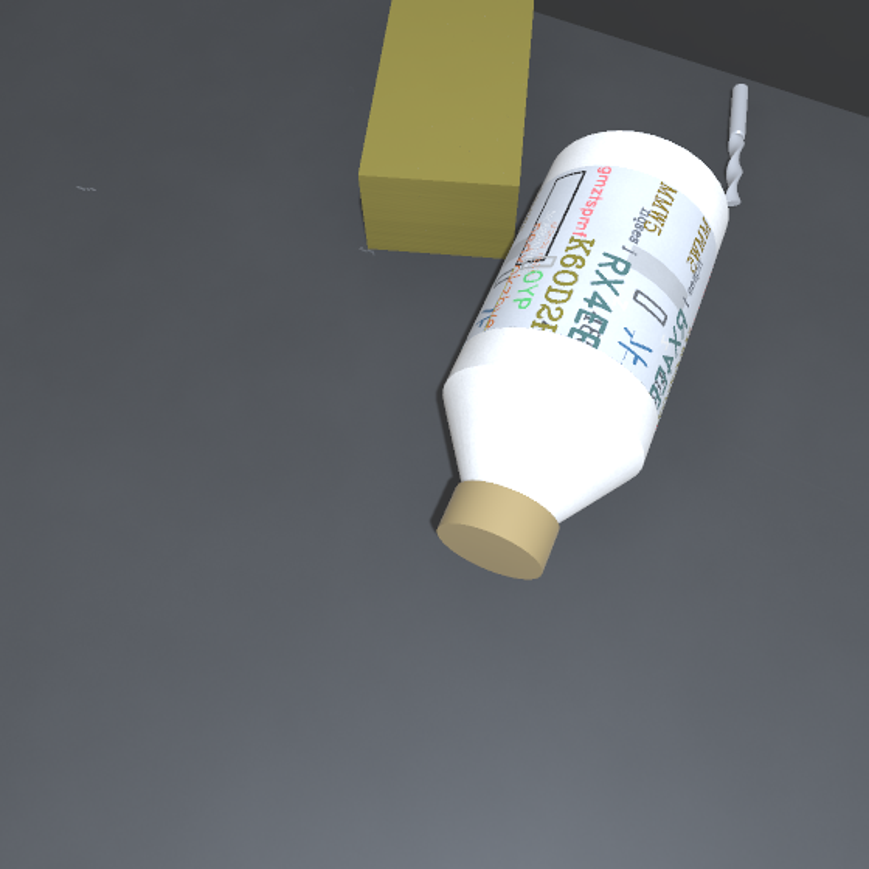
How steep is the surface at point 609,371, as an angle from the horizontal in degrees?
25°.
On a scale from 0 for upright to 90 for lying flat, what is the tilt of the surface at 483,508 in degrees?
73°.
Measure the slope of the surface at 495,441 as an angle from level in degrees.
41°.
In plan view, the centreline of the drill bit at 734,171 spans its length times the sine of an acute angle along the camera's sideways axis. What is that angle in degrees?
14°.
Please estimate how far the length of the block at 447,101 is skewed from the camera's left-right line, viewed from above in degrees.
84°.
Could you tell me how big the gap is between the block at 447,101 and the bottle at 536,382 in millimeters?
6 mm.
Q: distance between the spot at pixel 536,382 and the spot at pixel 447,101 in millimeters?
127 mm.
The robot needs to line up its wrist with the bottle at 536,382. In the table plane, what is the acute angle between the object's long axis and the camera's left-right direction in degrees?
67°.
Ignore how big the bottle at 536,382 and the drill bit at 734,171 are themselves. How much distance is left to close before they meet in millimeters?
41 mm.
